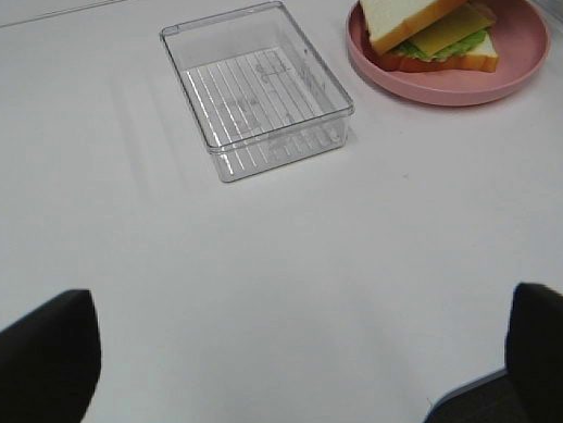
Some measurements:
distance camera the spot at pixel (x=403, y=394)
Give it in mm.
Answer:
354 millimeters
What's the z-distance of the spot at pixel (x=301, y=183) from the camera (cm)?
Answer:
47.0 centimeters
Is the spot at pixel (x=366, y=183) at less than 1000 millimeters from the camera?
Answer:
yep
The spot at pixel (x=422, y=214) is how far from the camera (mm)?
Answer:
442 millimeters
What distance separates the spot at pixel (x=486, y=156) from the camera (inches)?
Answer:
18.8 inches
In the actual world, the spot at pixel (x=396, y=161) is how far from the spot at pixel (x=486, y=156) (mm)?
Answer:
82 millimeters
